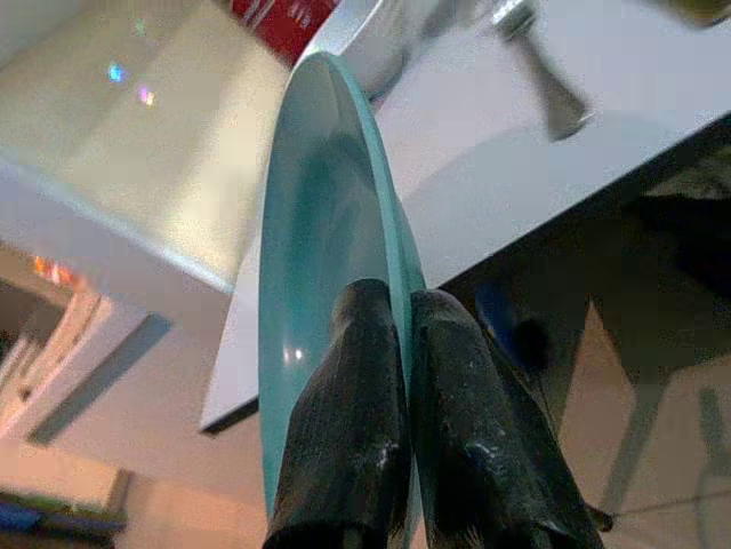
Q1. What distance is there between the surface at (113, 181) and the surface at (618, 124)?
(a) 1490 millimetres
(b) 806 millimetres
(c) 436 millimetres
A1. (c) 436 millimetres

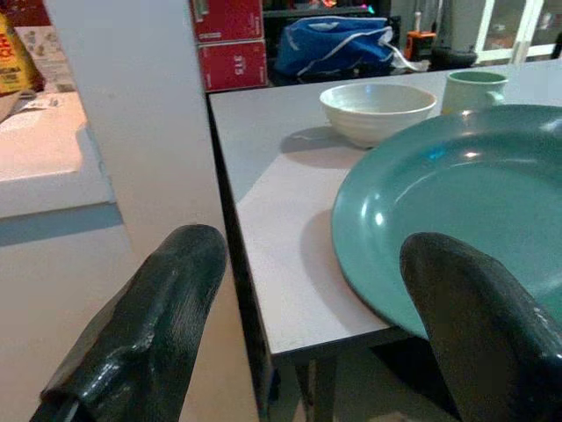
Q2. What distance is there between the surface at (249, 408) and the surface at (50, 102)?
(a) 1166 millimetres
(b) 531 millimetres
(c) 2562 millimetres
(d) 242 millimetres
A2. (b) 531 millimetres

